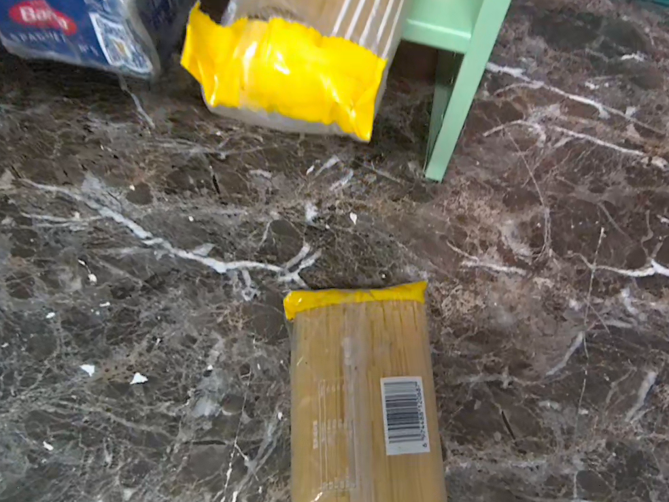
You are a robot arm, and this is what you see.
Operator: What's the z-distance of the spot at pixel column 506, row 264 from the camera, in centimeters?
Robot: 31.9 cm
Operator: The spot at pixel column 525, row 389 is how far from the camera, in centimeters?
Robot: 27.8 cm
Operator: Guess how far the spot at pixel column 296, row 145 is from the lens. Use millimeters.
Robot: 362 mm
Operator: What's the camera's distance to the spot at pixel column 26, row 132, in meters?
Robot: 0.359 m
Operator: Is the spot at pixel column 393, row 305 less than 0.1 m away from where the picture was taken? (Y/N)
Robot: N
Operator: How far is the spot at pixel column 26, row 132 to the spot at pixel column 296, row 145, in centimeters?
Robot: 18.5 cm
